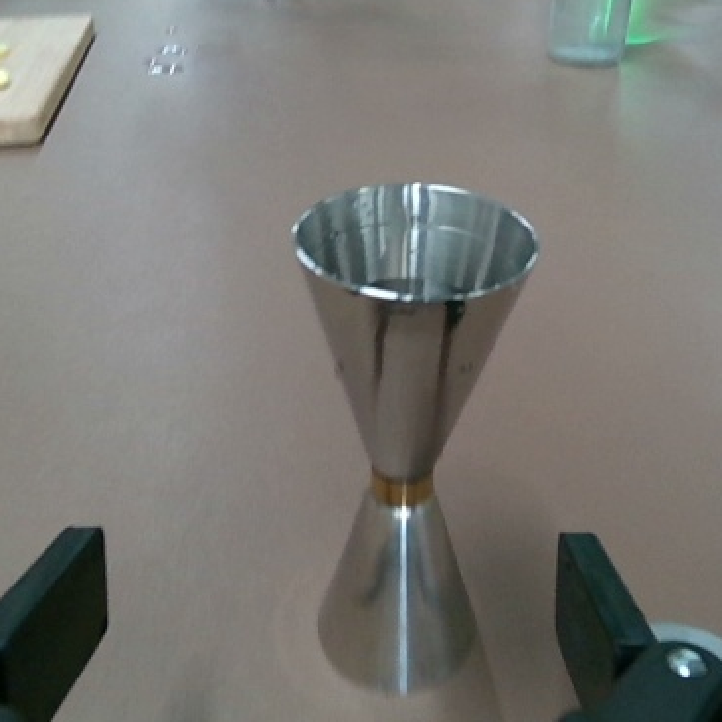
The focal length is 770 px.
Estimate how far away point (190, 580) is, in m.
0.211
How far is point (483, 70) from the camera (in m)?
0.691
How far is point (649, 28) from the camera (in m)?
0.854
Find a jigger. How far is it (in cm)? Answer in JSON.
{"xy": [412, 347], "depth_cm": 14.8}
